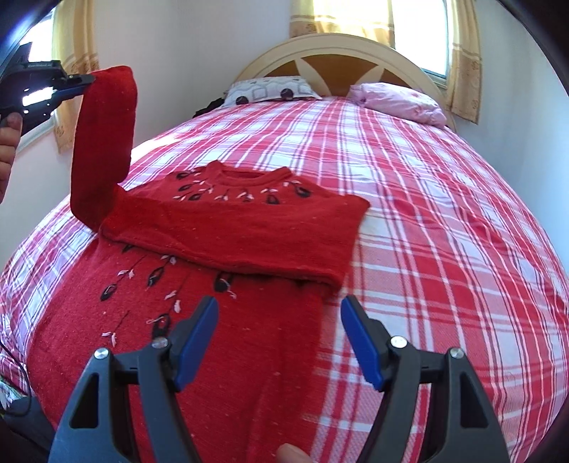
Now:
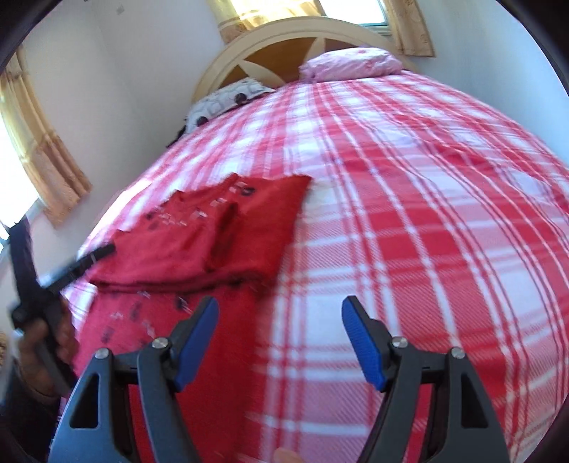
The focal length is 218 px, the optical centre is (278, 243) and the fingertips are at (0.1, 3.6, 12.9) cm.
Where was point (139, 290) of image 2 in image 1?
[163, 253]
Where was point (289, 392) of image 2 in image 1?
[346, 395]
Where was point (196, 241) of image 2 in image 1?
[248, 224]
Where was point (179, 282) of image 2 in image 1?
[220, 261]
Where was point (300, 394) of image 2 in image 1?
[357, 397]
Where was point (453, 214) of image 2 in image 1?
[474, 277]
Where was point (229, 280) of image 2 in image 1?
[295, 277]
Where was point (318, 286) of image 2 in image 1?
[375, 305]
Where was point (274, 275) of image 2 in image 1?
[340, 286]
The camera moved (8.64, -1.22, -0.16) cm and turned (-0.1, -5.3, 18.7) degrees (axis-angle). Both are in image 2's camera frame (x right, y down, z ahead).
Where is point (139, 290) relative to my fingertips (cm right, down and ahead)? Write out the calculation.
Match in image 1: (163, 253)
Lens distortion: too large to triangulate
Depth by eye: about 25.2 cm
Right of the camera: about -19.1 cm
Down from the camera: about 6.5 cm
From the fingertips = (right, down, depth) - fingertips = (-19.1, 6.5, 25.2) - (0.1, 3.6, 12.9) = (-19.2, 2.9, 12.3) cm
Between the fingers? no
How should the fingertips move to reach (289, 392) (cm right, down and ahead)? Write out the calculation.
Match in image 1: (346, 395)
Lens distortion: too large to triangulate
Depth by eye: about 12.0 cm
Right of the camera: about 0.8 cm
Down from the camera: about 9.9 cm
From the fingertips = (right, down, depth) - fingertips = (0.8, 9.9, 12.0) - (0.1, 3.6, 12.9) = (0.7, 6.3, -0.9) cm
Between the fingers? no
